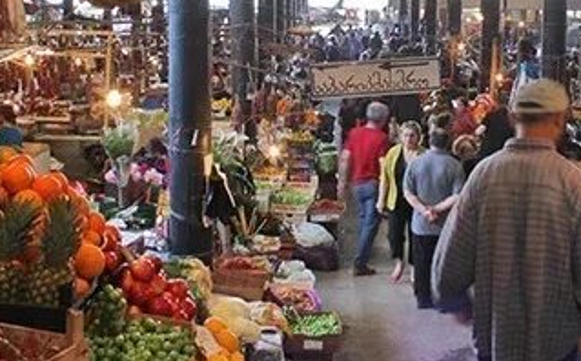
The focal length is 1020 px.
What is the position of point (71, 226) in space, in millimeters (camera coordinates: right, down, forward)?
(-796, 166, 3891)

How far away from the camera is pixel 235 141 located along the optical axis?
11380mm

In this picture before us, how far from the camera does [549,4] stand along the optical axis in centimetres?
1508

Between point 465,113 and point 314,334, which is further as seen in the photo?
point 465,113

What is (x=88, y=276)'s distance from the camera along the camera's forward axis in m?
4.30

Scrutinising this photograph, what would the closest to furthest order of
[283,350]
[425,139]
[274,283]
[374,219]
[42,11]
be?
[283,350] < [274,283] < [374,219] < [425,139] < [42,11]

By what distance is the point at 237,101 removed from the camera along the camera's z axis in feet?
48.1

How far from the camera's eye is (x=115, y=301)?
4.32 metres

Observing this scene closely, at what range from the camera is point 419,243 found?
8.78 meters

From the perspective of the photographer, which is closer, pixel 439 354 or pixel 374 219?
pixel 439 354

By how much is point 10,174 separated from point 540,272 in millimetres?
2228

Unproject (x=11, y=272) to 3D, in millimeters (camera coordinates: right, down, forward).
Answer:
(-994, 326, 3846)

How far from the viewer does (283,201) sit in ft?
35.8

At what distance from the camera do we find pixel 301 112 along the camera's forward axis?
58.7ft

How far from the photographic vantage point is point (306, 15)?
44391 mm

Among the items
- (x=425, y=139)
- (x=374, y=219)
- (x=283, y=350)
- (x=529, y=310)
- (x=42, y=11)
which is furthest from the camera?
(x=42, y=11)

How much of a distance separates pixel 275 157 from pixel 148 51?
27.6ft

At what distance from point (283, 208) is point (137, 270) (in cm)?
602

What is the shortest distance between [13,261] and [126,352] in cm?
54

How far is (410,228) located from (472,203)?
587 cm

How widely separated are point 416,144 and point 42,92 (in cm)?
903

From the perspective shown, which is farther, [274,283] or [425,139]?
[425,139]

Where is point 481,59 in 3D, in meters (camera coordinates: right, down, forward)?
(3.77, -2.39, 19.85)
